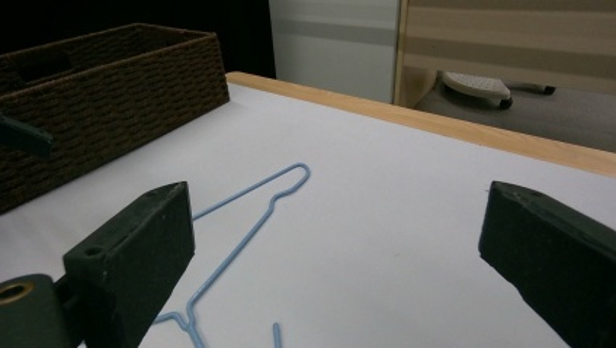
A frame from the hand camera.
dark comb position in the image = not visible
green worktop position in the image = not found
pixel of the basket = <131, 80>
